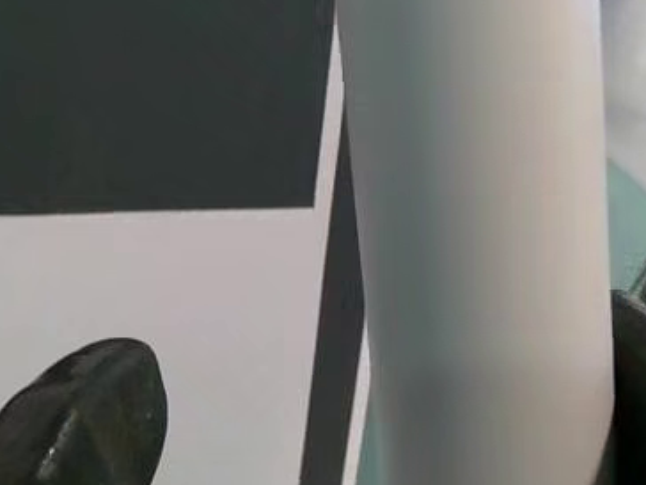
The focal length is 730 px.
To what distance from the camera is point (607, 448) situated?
0.082 meters

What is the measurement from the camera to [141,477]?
0.287ft

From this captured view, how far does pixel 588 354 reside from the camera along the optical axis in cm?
7.9

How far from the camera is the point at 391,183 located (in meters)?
0.080

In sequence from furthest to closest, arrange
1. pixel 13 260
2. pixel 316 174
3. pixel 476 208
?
pixel 316 174
pixel 13 260
pixel 476 208

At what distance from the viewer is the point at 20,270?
18.18 inches

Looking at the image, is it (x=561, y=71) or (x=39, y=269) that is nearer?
(x=561, y=71)

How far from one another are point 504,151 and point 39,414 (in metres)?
0.055

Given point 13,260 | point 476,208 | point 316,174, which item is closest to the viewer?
point 476,208

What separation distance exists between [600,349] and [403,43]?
0.131 ft

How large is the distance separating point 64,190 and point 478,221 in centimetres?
44.8

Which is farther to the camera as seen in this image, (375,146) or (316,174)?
(316,174)

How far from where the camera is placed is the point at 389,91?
0.259ft

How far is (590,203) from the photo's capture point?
0.080 meters

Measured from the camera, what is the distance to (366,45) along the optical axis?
3.17 inches

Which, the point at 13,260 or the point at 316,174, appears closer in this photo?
the point at 13,260

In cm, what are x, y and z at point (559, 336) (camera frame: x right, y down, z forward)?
(2.5, 1.0, 7.7)

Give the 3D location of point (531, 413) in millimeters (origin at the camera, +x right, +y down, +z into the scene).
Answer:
(22, 18, 77)

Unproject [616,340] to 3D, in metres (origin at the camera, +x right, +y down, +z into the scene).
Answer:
(0.035, 0.012, 0.087)

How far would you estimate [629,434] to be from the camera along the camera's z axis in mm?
82
